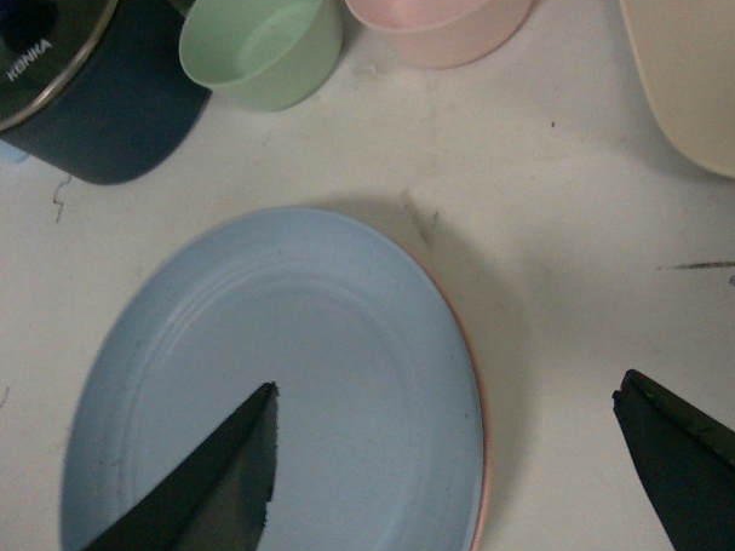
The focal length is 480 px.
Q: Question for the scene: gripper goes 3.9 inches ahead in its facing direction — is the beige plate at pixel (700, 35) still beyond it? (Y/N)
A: Y.
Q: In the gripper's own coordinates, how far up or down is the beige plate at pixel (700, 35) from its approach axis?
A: 2.2 inches up.
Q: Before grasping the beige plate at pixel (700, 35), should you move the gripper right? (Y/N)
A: Y.
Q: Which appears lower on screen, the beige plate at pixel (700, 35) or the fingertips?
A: The fingertips.
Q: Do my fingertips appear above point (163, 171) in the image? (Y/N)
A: N.
